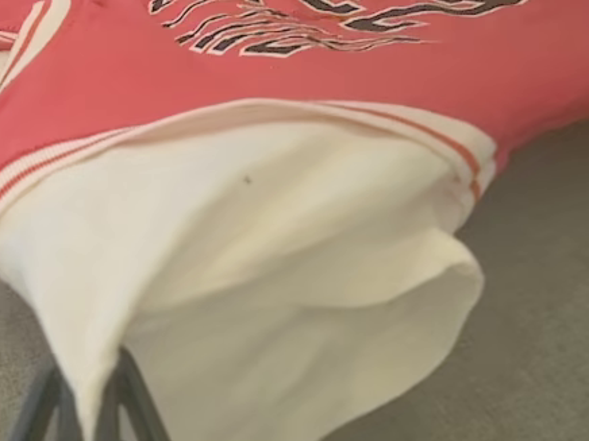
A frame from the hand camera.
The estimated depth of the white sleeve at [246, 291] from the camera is 128 millimetres.
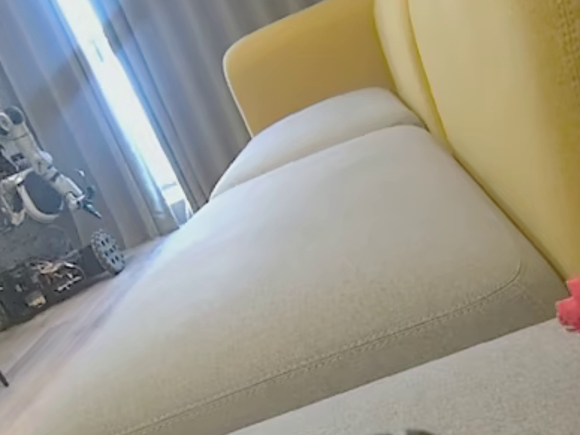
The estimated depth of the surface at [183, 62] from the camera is 3862 millimetres.
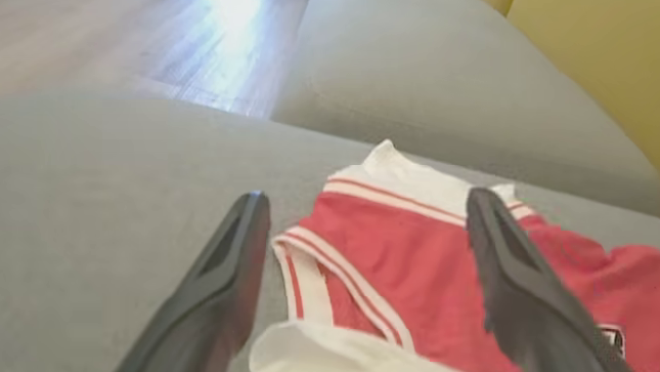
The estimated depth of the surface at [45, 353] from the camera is 223 millimetres.
